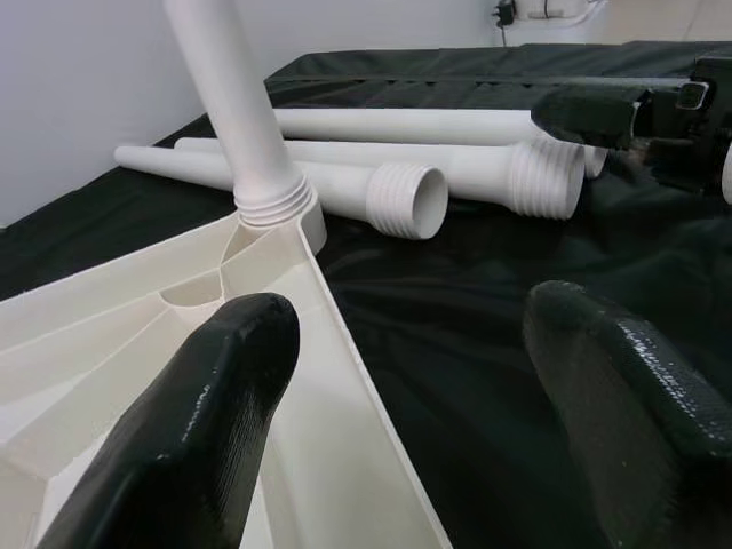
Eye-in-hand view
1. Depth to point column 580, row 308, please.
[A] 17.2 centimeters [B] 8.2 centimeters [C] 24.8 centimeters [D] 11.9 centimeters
[B]
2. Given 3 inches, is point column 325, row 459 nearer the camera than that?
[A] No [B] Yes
[A]
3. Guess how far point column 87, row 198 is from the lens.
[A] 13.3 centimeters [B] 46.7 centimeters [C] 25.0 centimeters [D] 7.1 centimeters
[B]
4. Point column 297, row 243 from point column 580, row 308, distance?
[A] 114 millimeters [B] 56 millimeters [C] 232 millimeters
[C]
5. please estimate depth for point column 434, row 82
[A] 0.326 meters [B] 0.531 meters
[B]
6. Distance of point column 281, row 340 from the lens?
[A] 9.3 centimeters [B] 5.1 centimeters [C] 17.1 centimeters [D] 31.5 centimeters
[A]
